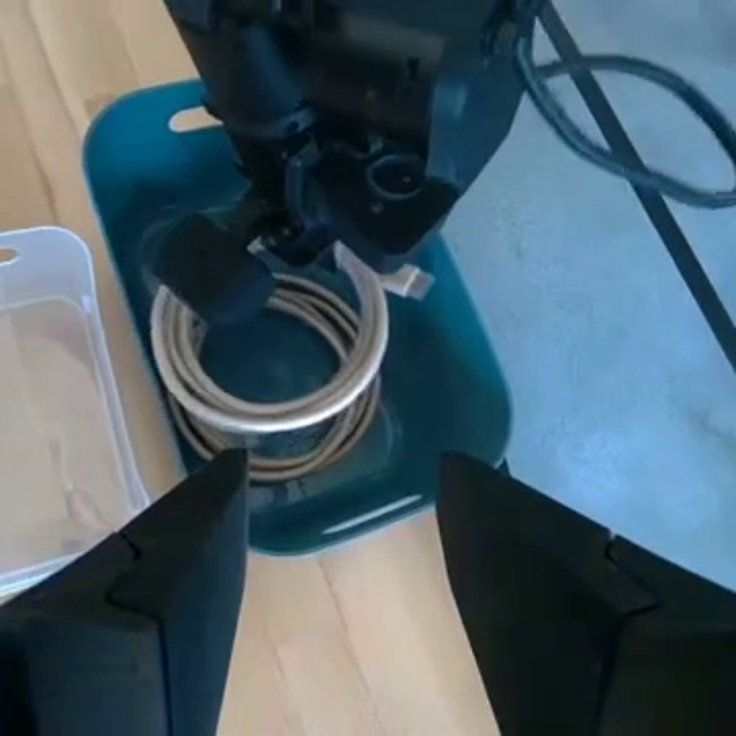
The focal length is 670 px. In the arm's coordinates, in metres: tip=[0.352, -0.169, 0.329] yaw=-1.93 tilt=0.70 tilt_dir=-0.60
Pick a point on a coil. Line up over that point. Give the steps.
Coil: at (270, 369)
Going straight down, the gripper lands at: (199, 559)
Gap right in the image ≈ 0.045 m
Gap up in the image ≈ 0.129 m
Image right, in the arm's axes = (cos(yaw), sin(yaw)) = (cos(-1.93), sin(-1.93)) = (-0.352, -0.936)
Image up, in the arm's axes = (-sin(yaw), cos(yaw)) = (0.936, -0.352)
Move = gap right × image right + gap up × image up = 0.045 × (-0.352, -0.936) + 0.129 × (0.936, -0.352) = (0.105, -0.088) m
New position = tip + move = (0.352, -0.169) + (0.105, -0.088) = (0.457, -0.257) m
Distance to move = √(0.105² + (-0.088)²) = 0.137 m
Lined up to begin with (within 0.02 m)? 0.137 ≥ 0.02, so no
